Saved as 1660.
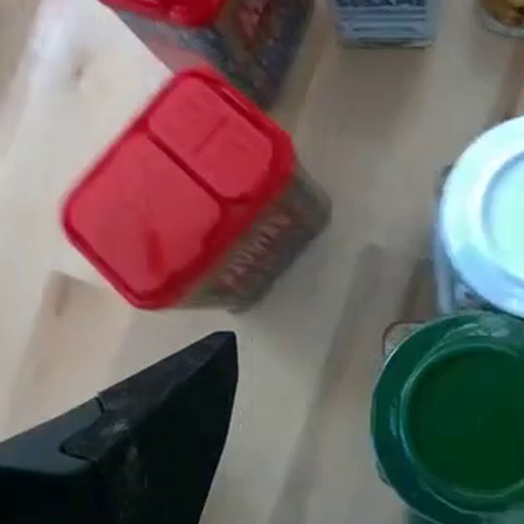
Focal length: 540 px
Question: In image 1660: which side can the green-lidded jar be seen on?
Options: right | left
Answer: right

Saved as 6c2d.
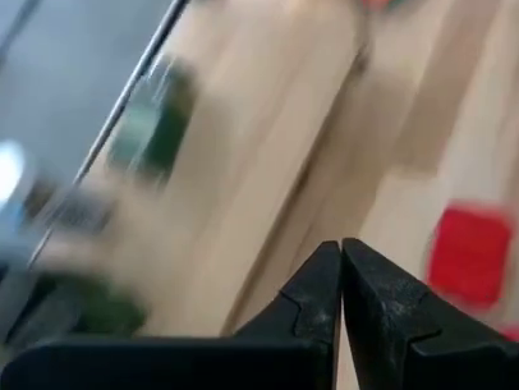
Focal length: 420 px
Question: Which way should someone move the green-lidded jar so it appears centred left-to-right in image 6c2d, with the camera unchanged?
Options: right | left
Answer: right

